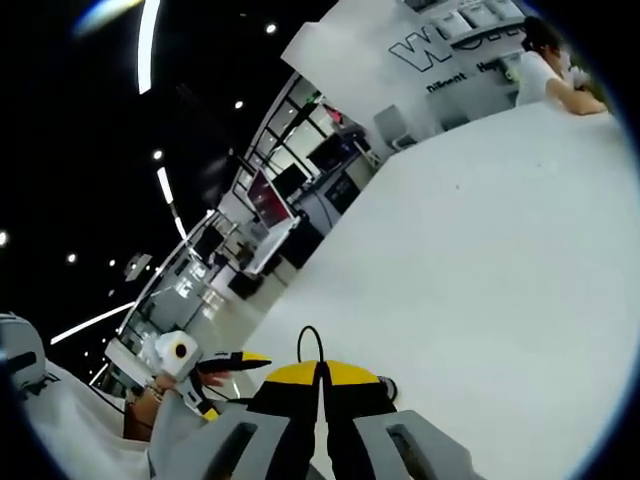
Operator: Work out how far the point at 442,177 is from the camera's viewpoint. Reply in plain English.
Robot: The z-distance from the camera to the point at 442,177 is 0.476 m.
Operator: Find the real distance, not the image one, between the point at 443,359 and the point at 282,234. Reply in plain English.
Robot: The actual distance between the point at 443,359 and the point at 282,234 is close to 0.658 m.
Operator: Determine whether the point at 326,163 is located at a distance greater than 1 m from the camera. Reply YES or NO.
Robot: YES.
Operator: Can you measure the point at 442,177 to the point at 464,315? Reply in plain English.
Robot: A string stretched from the point at 442,177 to the point at 464,315 would measure 0.420 m.
